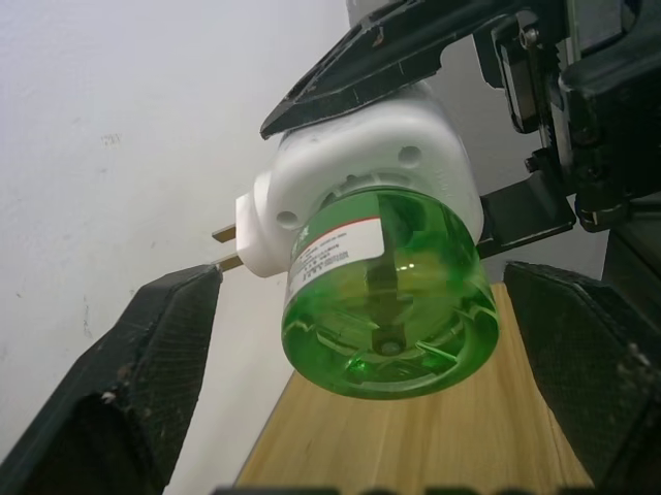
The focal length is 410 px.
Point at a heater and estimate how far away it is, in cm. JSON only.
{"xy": [355, 156], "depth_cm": 9.4}
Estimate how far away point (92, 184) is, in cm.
20.1
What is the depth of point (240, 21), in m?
0.333
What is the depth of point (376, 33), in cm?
9.2
